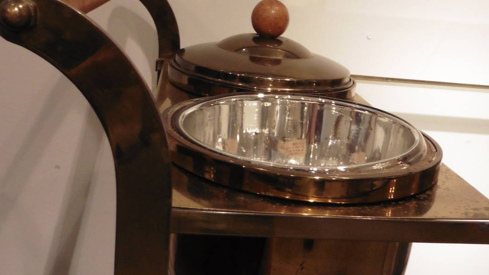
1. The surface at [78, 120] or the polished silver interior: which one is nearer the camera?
polished silver interior
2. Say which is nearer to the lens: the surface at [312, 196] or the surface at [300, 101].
surface at [312, 196]
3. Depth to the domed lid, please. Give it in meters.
0.683
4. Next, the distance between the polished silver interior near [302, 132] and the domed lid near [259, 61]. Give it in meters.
0.081
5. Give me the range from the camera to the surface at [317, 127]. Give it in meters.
0.662
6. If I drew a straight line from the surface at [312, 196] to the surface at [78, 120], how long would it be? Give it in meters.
0.560
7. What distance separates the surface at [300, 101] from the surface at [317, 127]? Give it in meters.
0.036
